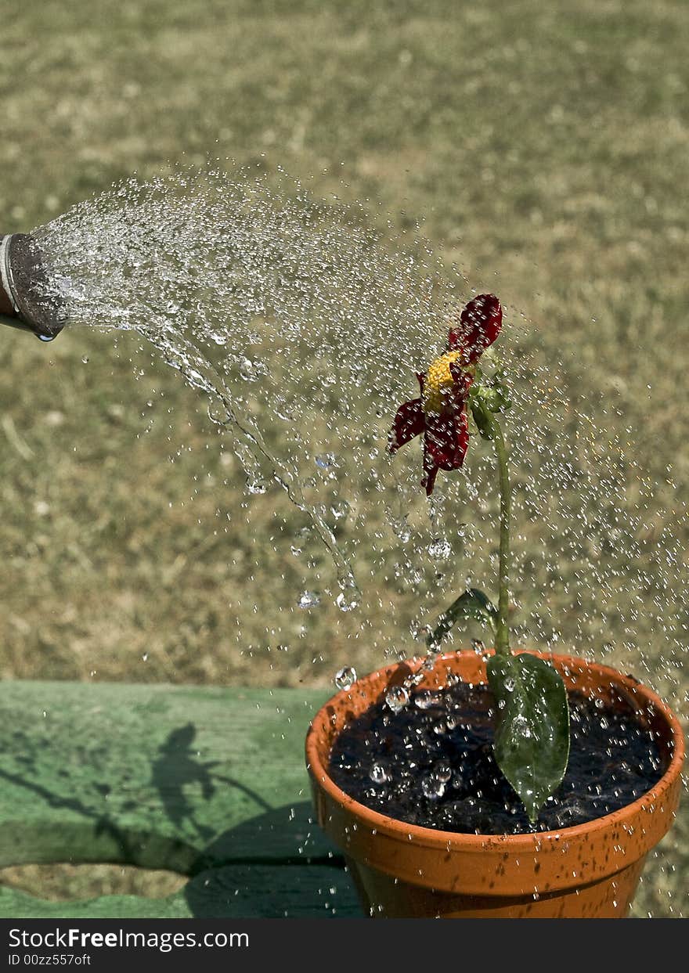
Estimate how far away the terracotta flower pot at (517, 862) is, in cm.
91.7
